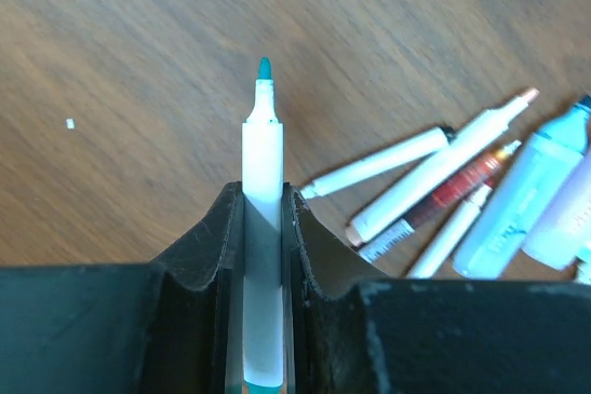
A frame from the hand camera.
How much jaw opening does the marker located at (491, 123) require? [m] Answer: Just about 0.012 m.
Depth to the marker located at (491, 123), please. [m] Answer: Somewhere near 0.197 m.
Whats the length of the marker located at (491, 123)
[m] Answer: It's 0.115 m long.
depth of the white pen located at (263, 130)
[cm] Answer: About 12.5 cm.
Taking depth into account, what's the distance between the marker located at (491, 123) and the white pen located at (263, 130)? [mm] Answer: Just about 128 mm.
